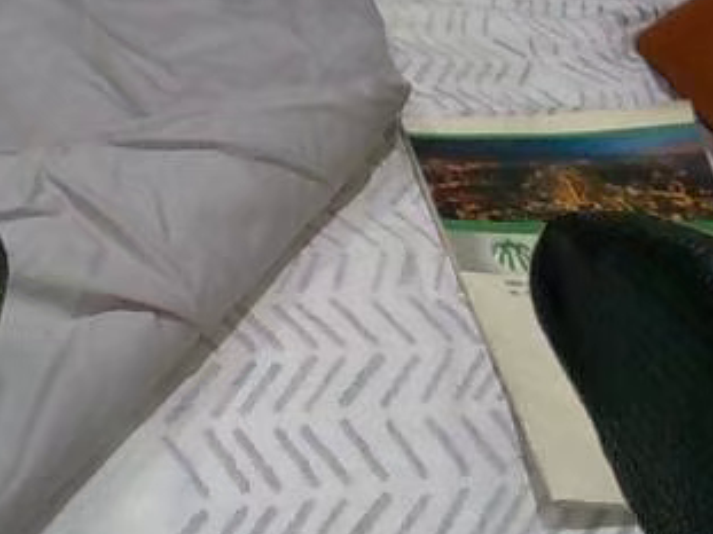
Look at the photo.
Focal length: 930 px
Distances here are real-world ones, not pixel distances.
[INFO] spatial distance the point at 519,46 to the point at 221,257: 376 millimetres
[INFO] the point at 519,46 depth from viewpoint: 730 millimetres
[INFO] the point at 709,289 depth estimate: 81 millimetres
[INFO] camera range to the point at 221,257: 451 millimetres
